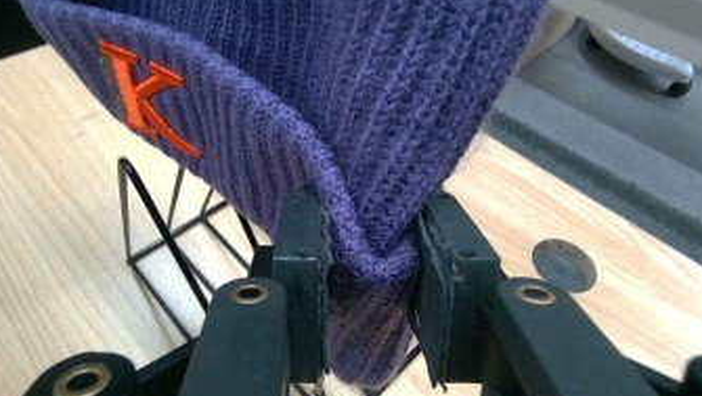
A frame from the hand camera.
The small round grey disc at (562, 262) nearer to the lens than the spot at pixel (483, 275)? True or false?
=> false
